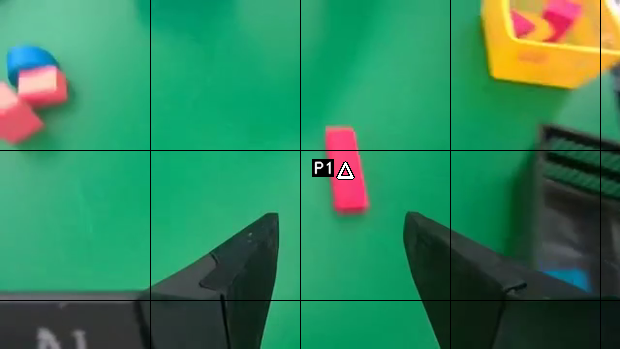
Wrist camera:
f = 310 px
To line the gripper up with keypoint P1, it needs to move 0.6 in right.
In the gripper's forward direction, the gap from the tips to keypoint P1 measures 6.0 in.
